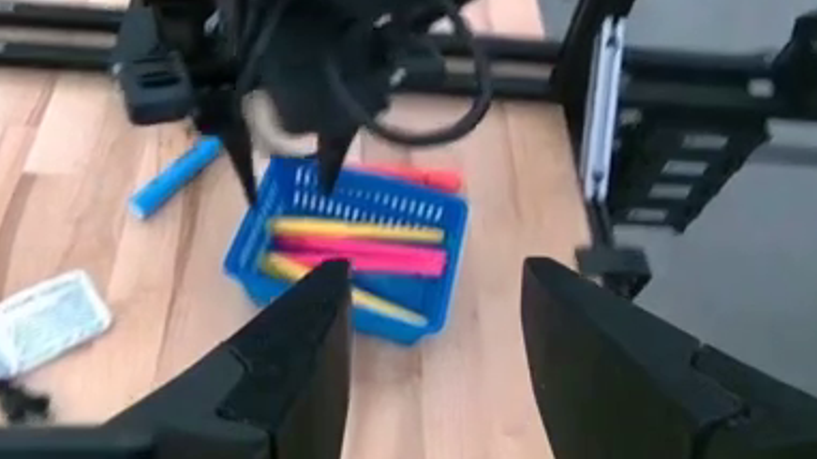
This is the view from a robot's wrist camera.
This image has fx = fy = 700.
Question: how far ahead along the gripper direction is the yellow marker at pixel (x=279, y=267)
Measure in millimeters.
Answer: 357 mm.

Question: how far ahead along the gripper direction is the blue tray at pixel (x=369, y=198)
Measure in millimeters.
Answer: 400 mm.

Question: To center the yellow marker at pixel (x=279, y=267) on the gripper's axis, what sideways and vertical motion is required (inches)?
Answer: Left by 3.3 in and down by 7.2 in.

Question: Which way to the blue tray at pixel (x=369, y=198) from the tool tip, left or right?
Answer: Left.

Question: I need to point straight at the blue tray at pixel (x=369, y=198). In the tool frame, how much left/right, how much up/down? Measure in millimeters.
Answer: Left by 19 mm and down by 145 mm.

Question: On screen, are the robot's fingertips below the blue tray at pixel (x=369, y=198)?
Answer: Yes.

